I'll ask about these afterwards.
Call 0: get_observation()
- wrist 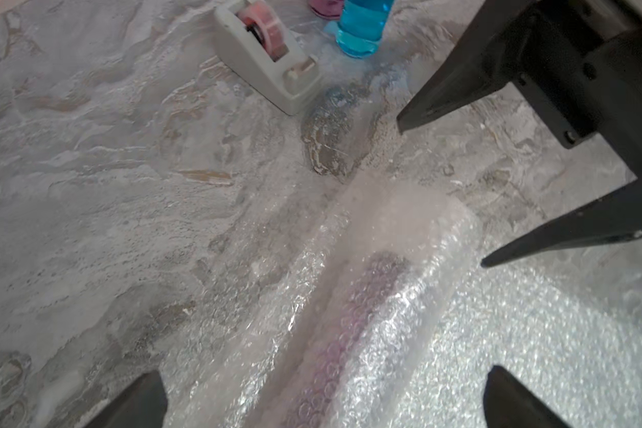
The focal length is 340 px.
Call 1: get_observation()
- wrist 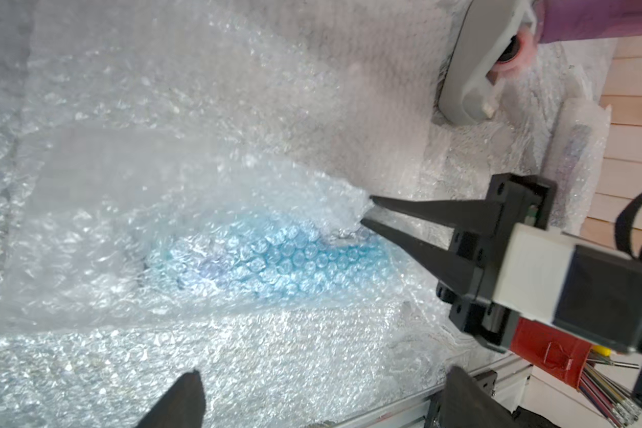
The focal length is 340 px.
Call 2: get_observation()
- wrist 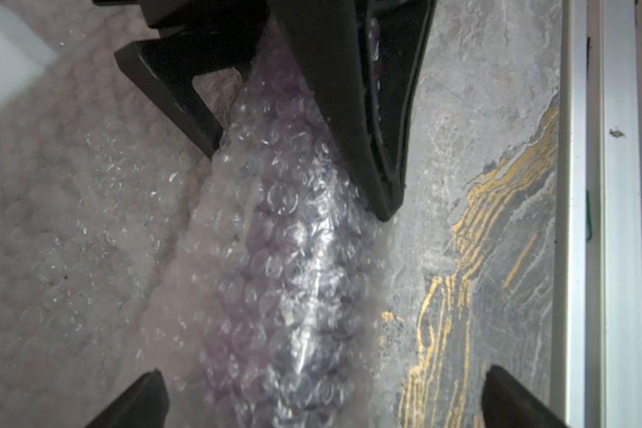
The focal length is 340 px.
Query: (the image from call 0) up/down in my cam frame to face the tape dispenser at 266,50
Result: The answer is up.
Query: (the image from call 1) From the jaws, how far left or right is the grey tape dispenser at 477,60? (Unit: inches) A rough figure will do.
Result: 6 inches to the right to line up with the grey tape dispenser at 477,60.
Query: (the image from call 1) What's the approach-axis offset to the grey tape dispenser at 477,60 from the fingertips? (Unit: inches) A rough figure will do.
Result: 11 inches ahead.
